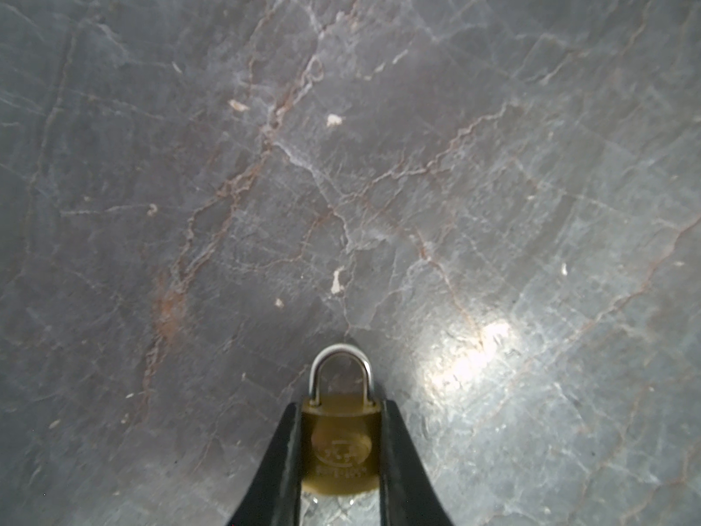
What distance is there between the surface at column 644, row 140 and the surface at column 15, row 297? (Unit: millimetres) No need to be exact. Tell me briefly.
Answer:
Roughly 206 millimeters in a straight line.
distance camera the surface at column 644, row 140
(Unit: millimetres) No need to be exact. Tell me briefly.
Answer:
About 94 millimeters.
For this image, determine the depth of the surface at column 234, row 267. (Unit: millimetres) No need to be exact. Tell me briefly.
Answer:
Looks like 93 millimeters.
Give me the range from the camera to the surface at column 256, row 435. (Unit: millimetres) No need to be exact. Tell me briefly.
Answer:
I'd say 99 millimeters.
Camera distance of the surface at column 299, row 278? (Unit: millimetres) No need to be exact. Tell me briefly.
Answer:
Around 94 millimeters.
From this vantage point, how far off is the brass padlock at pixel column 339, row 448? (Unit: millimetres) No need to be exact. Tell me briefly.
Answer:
The camera is 88 millimeters from the brass padlock at pixel column 339, row 448.
